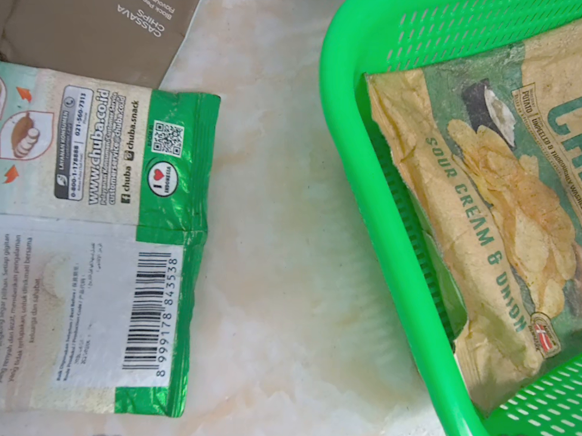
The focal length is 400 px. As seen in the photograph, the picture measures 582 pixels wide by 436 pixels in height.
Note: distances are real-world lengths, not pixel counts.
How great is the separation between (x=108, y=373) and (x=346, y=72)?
194mm

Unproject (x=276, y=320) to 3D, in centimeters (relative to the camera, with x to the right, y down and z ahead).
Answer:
(-0.9, 6.0, 25.0)

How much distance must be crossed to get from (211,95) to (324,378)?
0.180 metres

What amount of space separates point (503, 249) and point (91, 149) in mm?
247

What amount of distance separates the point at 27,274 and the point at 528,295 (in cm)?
29.0

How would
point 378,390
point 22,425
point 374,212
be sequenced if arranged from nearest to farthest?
point 374,212 → point 22,425 → point 378,390

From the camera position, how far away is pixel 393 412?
9.89 inches

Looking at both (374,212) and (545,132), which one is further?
(545,132)

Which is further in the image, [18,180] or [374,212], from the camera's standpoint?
[18,180]

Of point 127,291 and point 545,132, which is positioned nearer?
point 127,291

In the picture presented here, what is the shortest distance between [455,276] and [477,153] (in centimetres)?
8.1

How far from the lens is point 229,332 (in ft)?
0.800

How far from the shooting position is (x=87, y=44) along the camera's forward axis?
24.0cm

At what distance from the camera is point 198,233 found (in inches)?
9.50

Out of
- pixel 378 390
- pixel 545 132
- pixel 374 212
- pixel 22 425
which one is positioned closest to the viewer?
pixel 374 212

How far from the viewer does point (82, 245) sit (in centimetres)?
22.6

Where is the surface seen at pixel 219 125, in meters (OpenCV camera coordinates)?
(-0.048, -0.057, 0.269)

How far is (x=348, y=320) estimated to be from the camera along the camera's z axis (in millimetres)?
258

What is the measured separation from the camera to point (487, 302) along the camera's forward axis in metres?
0.231

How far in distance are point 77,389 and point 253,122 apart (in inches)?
7.17

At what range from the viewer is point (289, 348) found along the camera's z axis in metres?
0.248

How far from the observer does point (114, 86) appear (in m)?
0.235

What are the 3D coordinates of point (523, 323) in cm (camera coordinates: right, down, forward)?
(13.8, 5.8, 23.6)
